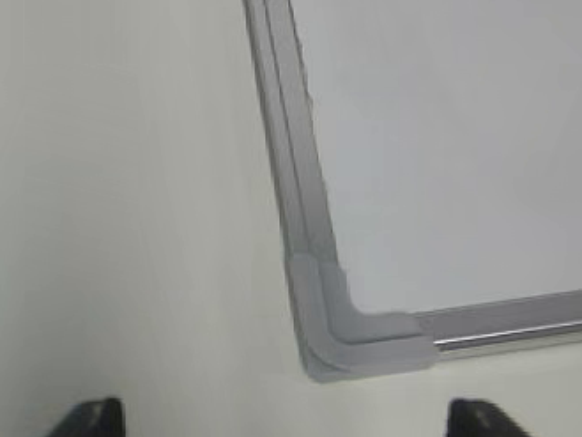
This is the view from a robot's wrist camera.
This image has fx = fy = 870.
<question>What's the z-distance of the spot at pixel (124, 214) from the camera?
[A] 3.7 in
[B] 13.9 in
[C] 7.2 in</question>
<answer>B</answer>
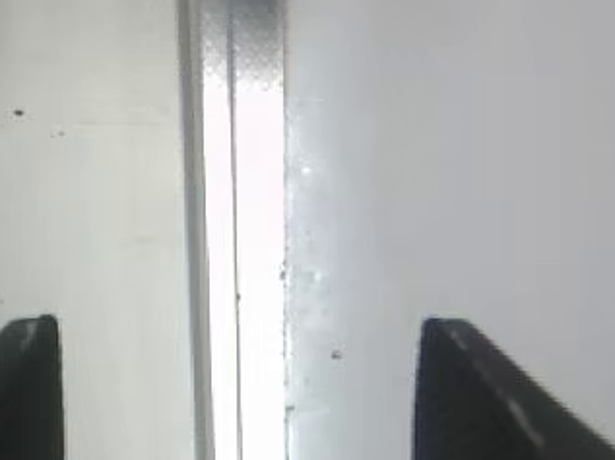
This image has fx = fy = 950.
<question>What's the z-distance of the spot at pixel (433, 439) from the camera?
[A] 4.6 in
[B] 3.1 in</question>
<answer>A</answer>
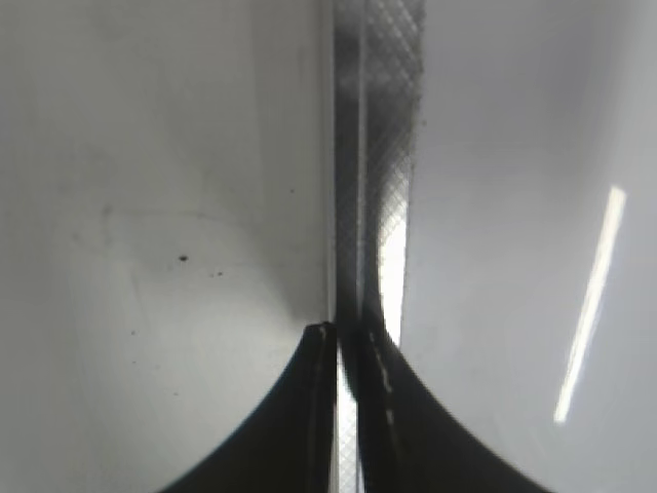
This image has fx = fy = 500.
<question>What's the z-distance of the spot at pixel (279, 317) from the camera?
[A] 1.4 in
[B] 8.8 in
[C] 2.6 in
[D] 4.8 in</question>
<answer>D</answer>
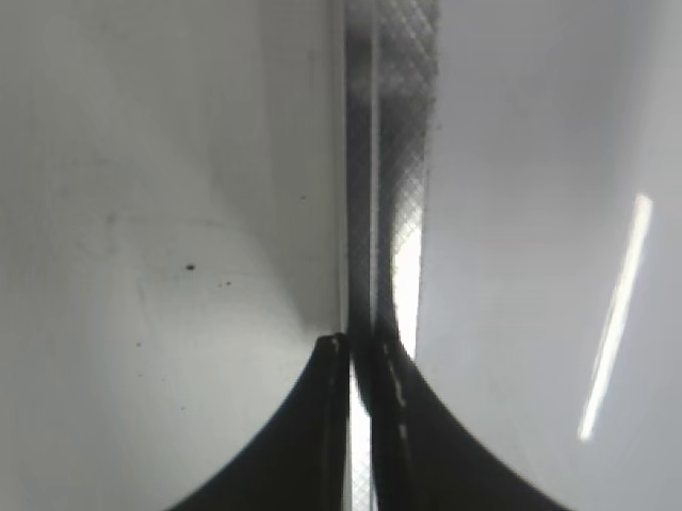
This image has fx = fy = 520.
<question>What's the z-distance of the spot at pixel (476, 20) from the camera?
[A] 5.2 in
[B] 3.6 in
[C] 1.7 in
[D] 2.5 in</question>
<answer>B</answer>
